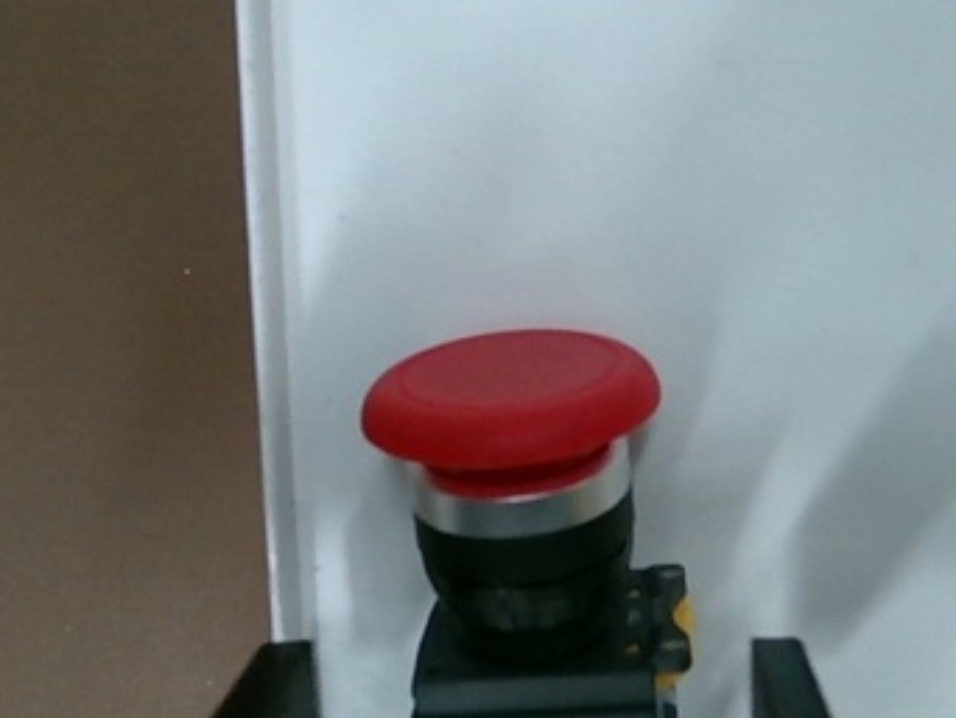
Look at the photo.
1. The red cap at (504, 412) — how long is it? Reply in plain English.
I make the red cap at (504, 412) about 46 mm.
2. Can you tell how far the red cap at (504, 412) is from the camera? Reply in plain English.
Depth: 167 mm.
